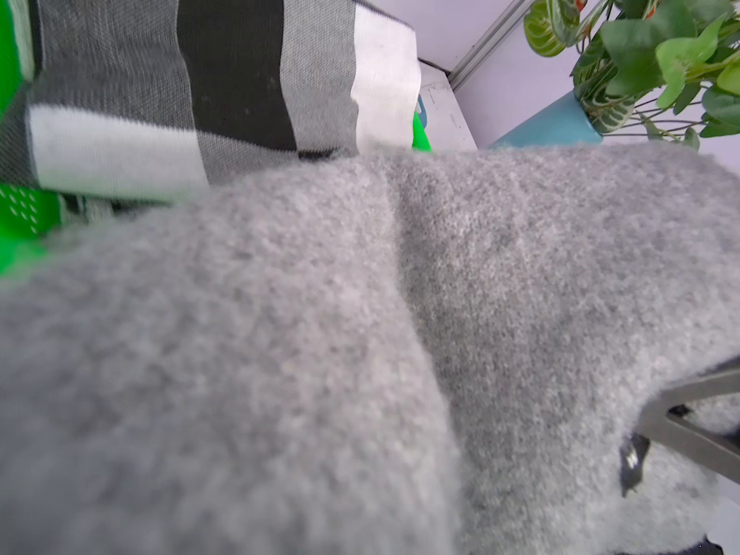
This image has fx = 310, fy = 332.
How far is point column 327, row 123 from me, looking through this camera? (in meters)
0.282m

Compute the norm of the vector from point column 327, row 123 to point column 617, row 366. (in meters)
0.269m

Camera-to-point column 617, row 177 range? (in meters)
0.122m

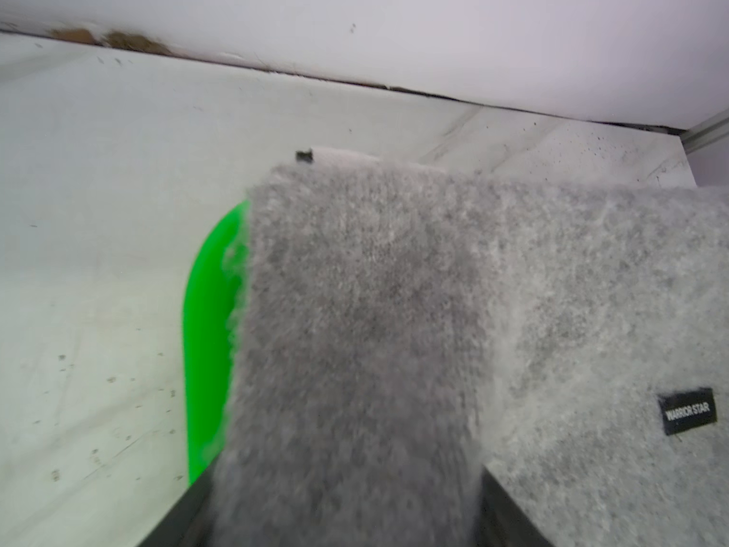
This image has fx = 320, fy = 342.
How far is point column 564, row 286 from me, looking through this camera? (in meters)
0.100m

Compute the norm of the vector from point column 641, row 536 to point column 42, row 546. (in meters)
0.286m

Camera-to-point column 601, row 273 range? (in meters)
0.105m

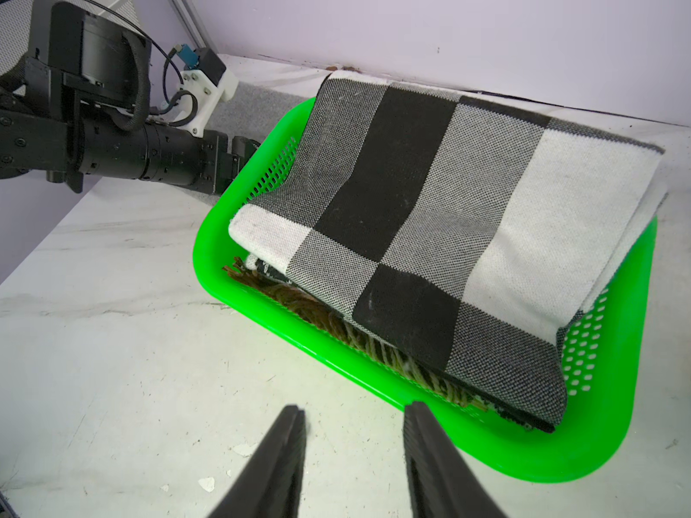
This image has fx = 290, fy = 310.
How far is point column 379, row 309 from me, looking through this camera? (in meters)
0.241m

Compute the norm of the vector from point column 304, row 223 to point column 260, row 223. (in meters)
0.046m

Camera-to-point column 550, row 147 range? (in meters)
0.230m

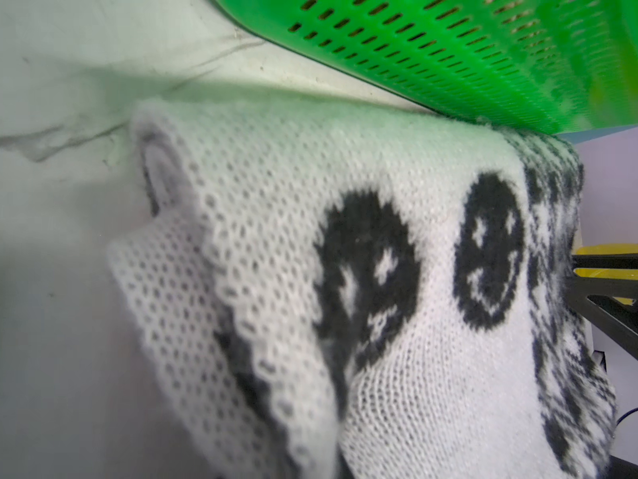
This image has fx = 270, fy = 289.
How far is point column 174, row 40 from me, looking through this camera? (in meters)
0.088m

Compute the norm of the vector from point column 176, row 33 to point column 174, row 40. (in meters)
0.003m

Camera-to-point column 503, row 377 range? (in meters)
0.145m

